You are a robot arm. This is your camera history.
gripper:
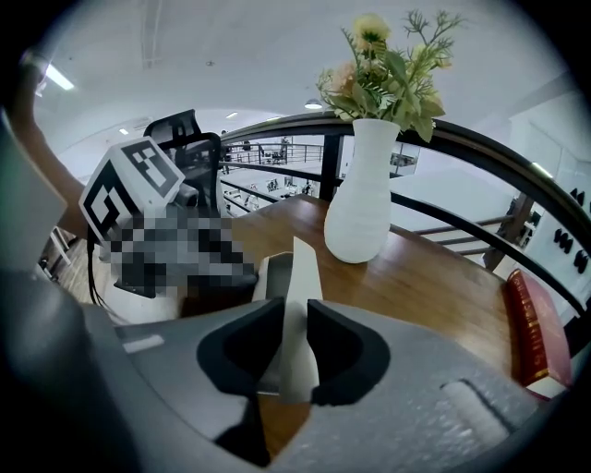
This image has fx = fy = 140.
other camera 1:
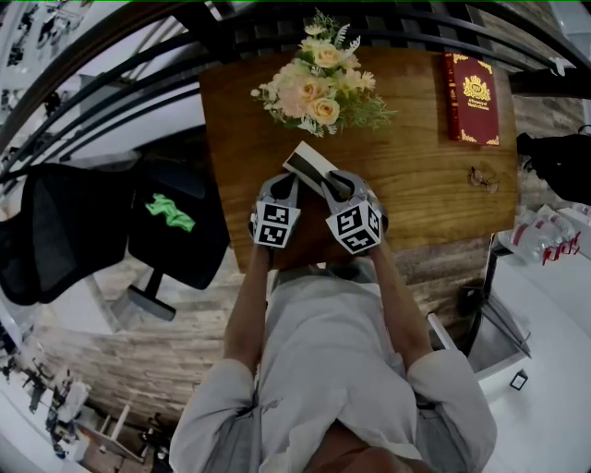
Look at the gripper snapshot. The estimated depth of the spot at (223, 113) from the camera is 350 cm.
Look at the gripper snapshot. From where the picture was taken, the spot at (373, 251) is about 19 cm away.
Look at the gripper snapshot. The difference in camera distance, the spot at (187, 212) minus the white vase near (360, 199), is -4 cm.
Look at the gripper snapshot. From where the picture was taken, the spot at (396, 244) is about 26 cm away.
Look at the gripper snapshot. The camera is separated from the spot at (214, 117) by 346 cm.
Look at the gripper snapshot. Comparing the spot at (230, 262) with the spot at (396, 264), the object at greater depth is the spot at (396, 264).
